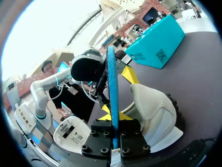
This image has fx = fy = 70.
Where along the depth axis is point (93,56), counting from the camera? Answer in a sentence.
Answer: I'd estimate 20.1 centimeters.
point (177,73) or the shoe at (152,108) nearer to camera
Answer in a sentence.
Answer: The closer one is the shoe at (152,108).
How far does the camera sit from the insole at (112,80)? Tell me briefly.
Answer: About 6.4 centimeters from the camera.
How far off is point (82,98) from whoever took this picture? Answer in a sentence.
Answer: It's about 86.6 centimeters away.
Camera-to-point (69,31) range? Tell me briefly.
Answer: 413.6 centimeters, roughly.
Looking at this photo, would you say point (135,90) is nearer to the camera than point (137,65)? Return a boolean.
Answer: true
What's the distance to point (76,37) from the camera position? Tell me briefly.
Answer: About 543.3 centimeters from the camera.
